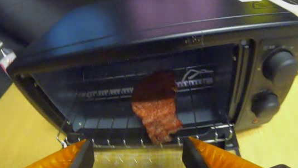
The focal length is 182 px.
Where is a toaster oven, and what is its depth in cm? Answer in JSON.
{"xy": [107, 28], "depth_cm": 17.4}
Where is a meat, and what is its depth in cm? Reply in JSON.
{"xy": [156, 109], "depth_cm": 20.4}
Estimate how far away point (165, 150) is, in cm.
23.8
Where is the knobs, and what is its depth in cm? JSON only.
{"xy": [278, 66], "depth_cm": 12.1}
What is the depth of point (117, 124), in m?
0.260
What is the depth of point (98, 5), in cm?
28.7
